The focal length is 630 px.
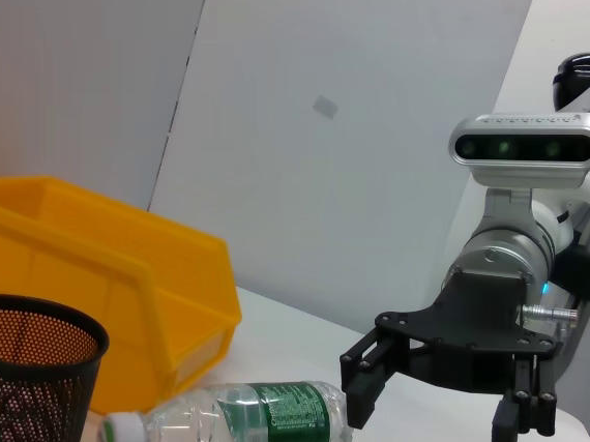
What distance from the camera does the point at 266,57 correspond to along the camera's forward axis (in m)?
0.835

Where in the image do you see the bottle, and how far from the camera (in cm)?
(238, 424), 40.1 cm

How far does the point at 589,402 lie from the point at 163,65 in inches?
67.28

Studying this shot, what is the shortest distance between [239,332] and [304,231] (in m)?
0.209

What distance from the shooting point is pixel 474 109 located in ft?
2.620

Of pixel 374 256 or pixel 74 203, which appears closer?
pixel 74 203

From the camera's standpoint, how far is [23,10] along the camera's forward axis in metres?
0.515

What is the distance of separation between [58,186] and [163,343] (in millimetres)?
228

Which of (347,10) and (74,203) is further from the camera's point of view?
(347,10)

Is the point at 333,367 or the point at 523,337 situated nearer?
the point at 523,337

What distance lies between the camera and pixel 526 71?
2303mm

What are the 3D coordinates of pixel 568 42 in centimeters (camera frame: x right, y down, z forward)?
(97.0, -63.2, 226.3)

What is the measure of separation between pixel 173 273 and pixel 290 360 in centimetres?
17.5

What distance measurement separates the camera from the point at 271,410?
16.38 inches

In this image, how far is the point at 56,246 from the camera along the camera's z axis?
1.406 ft

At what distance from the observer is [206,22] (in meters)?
0.845

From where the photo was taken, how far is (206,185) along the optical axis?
87.0 centimetres

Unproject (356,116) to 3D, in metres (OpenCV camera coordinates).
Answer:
(0.080, -0.136, 0.820)
